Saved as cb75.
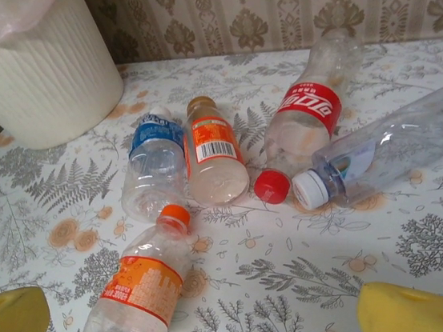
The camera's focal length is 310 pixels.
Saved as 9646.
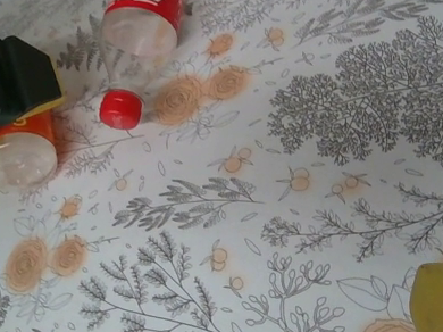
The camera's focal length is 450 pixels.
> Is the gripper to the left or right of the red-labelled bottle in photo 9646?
Right.
